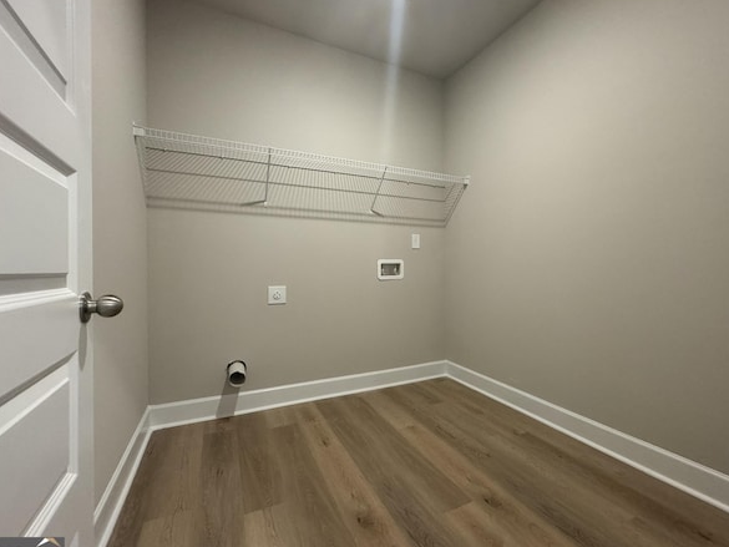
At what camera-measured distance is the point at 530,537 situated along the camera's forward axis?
3.49 feet

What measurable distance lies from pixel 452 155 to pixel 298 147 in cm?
125

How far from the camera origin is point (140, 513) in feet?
3.93

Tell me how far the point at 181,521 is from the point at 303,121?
217cm

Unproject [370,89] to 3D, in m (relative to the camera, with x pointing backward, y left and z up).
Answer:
(-2.31, -0.05, 1.41)

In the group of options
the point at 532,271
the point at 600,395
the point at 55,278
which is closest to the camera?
the point at 55,278

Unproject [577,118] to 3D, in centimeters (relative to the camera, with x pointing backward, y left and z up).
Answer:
(-161, -116, 84)

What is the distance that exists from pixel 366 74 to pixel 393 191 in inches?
35.2

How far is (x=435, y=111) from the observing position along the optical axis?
2553 mm

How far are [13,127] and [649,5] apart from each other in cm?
222

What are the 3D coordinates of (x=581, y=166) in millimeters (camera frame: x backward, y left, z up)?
(-1597, -1169, 577)

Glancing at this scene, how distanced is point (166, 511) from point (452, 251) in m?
2.26

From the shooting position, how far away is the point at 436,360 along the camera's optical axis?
2.58 metres

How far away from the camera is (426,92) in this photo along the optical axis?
99.1 inches

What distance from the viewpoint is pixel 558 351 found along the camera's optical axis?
1.74m

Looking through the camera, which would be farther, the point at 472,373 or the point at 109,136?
the point at 472,373

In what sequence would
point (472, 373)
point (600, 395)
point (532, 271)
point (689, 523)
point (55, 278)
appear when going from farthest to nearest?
1. point (472, 373)
2. point (532, 271)
3. point (600, 395)
4. point (689, 523)
5. point (55, 278)

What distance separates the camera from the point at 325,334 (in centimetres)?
220

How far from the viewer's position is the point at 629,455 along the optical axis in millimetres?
1432

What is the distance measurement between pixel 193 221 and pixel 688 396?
2587 mm

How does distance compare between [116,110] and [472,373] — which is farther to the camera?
[472,373]

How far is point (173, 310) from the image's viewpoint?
1.83 metres

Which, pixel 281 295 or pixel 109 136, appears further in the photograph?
pixel 281 295
